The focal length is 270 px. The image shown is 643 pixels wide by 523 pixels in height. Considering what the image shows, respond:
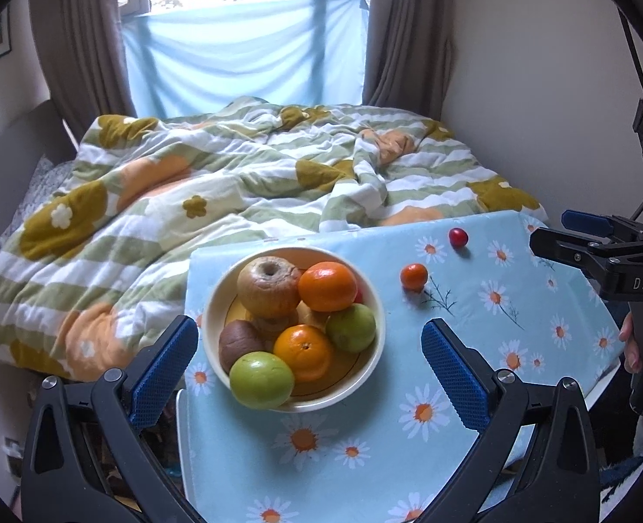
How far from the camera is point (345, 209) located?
0.59 metres

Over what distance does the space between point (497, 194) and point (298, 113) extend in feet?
2.80

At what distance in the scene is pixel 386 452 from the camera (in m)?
0.23

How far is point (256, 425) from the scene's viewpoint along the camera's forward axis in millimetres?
238

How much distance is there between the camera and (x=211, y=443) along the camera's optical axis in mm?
217

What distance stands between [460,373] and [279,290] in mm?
207

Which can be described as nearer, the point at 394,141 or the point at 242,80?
the point at 394,141

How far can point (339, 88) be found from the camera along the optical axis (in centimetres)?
132.1

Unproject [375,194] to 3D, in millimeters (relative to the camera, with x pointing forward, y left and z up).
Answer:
(657, -138, 169)

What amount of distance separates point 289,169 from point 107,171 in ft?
2.13

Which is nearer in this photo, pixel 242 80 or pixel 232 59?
pixel 232 59

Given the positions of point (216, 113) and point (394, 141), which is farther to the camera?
point (216, 113)

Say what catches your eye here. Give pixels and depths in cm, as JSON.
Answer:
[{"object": "cream bowl", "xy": [218, 307], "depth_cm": 29.4}, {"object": "small red fruit", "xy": [458, 238], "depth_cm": 39.1}]

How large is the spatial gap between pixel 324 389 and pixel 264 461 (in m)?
0.10

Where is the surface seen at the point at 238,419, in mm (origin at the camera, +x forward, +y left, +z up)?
(240, 85, -170)

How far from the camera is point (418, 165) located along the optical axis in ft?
2.91

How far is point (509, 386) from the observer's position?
0.06 meters

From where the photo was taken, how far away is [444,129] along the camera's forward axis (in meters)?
1.06
